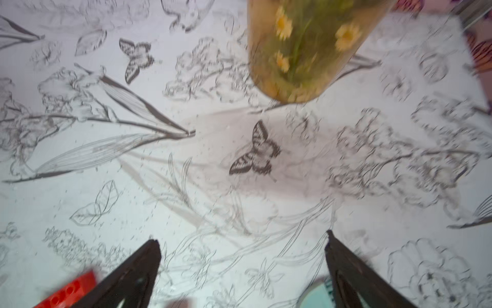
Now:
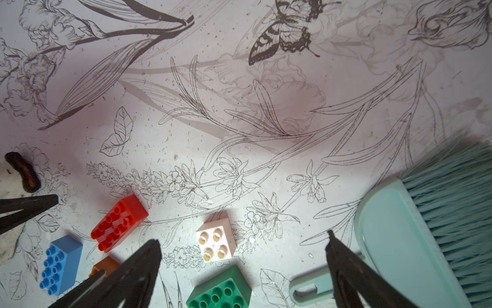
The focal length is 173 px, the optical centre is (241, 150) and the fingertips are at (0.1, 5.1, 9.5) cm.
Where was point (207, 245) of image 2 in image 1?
out of view
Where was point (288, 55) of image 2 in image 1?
[257, 175]
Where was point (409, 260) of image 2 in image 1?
out of view
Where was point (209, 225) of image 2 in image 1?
out of view
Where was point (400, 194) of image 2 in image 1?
[324, 296]
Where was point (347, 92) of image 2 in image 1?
[291, 209]
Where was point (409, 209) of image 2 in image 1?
out of view
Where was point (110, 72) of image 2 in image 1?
[111, 149]
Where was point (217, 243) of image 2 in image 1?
out of view
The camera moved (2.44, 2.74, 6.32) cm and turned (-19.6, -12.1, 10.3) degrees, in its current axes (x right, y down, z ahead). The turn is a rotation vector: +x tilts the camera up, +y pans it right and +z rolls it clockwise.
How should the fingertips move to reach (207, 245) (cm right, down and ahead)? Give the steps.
In image 1: out of view, so can't triangulate
Depth by eye ≈ 17.7 cm
Right of the camera ≈ -3.5 cm
Down from the camera ≈ 9.0 cm
From the fingertips = (right, down, depth) - fingertips = (-3.5, 9.0, 17.7) - (0.1, 5.1, 9.5) = (-3.6, 3.9, 8.2) cm
Between the fingers? no
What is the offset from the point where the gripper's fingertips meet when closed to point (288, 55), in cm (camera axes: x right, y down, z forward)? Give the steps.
In image 1: (257, 175)
Lens distortion: small, but non-square pixels can throw off triangulation
Depth by eye ≈ 16.8 cm
Right of the camera ≈ 4.6 cm
Down from the camera ≈ -8.6 cm
From the fingertips = (right, down, depth) - fingertips = (4.6, -8.6, 16.8) - (0.1, 5.1, 9.5) = (4.5, -13.7, 7.3) cm
Between the fingers? no
